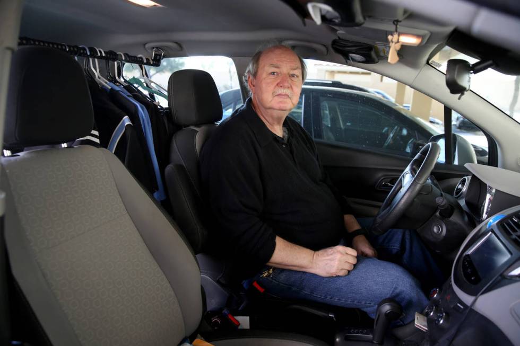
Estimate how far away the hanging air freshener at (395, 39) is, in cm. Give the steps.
Edges: (395, 19), (394, 64)
True span ~ 9.8 cm
Apparent span = sqrt((395 - 394)**2 + (64 - 19)**2) = 45 px
Focal length ~ 370 px
Distance = focal length * true span / apparent span = 370 * 9.8 / 45 = 80.6 cm
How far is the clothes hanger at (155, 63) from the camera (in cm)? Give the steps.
Edges: (154, 50), (157, 95)
True span ~ 29.5 cm
Apparent span = sqrt((157 - 154)**2 + (95 - 50)**2) = 45 px
Distance = focal length * true span / apparent span = 370 * 29.5 / 45 = 242.6 cm
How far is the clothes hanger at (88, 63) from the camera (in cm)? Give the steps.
Edges: (84, 45), (88, 78)
True span ~ 17.9 cm
Apparent span = sqrt((88 - 84)**2 + (78 - 45)**2) = 33 px
Distance = focal length * true span / apparent span = 370 * 17.9 / 33 = 200.7 cm
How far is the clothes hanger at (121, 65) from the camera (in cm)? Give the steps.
Edges: (119, 52), (121, 84)
True span ~ 18.3 cm
Apparent span = sqrt((121 - 119)**2 + (84 - 52)**2) = 32 px
Distance = focal length * true span / apparent span = 370 * 18.3 / 32 = 211.6 cm
